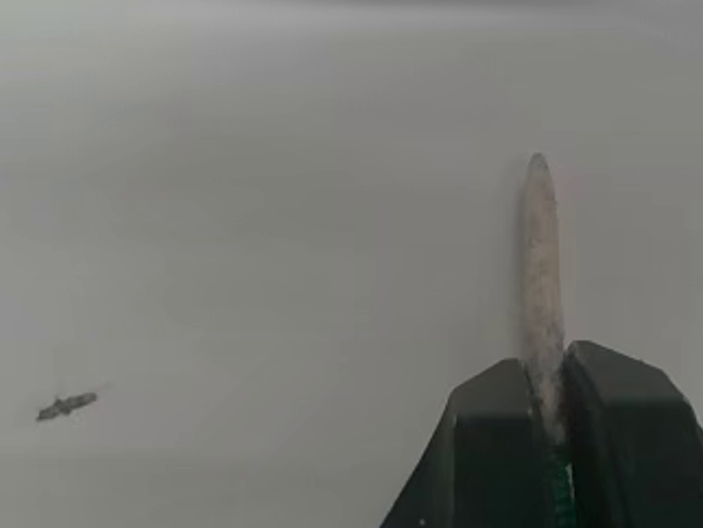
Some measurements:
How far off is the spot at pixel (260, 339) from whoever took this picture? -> 11.6 cm.
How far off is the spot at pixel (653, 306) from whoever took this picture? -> 11.1 cm.
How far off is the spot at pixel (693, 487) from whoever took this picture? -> 6.6 cm.
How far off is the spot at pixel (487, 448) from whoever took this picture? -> 7.5 cm.
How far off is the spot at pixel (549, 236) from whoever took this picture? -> 11.8 cm.
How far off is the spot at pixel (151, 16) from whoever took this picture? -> 16.7 cm.
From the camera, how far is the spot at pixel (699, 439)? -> 7.2 cm.
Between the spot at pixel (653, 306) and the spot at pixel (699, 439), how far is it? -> 4.1 cm.
